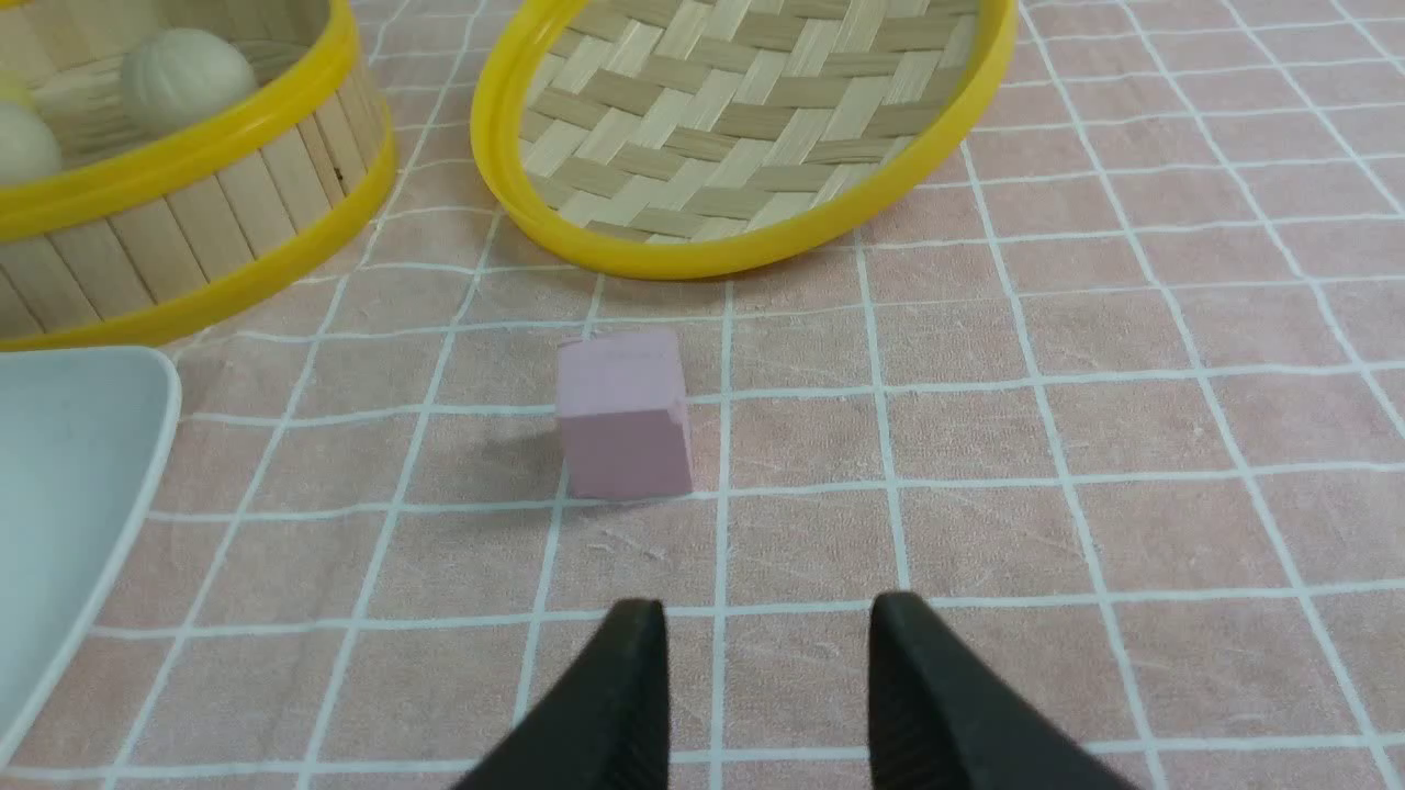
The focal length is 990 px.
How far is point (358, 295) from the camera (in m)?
0.38
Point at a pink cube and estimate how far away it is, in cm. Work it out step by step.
Location: (622, 415)
Opposite edges: (614, 334), (629, 499)
Apparent size = √((629 - 614)² + (499 - 334)²) = 166 px
Actual size ≈ 4.8 cm
Depth = focal length · actual size / apparent size = 990 · 4.8 / 166 = 28.6 cm
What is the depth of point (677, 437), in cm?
27.3
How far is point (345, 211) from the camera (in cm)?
40.3
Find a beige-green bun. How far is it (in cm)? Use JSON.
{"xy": [187, 63], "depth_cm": 39.2}
